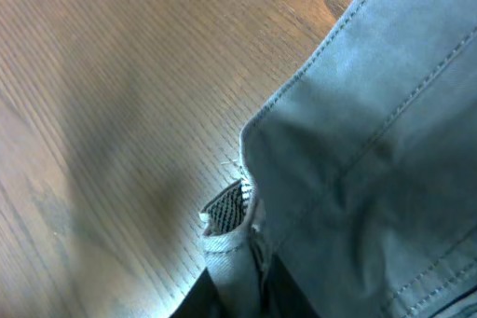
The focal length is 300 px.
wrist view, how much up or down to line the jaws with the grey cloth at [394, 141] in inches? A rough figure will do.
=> up by 1
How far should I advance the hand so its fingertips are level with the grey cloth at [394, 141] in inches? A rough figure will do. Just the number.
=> 2
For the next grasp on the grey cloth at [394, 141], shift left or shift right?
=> right
